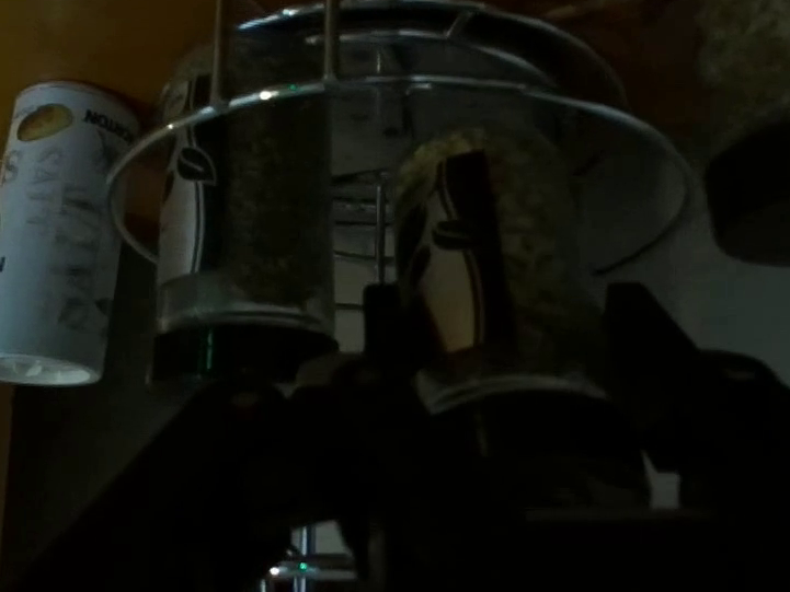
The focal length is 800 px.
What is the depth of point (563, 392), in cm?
13.5
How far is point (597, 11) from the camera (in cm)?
22.4
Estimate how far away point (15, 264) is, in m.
0.242
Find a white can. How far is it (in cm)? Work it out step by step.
Location: (45, 287)
Opposite edges: (26, 383), (88, 85)
Size in the image = √((88 − 26)² + (383 − 85)²) = 304 px
Physical size ≈ 9.8 cm
Depth = focal length × physical size / size in the image = 800 × 9.8 / 304 = 25.8 cm
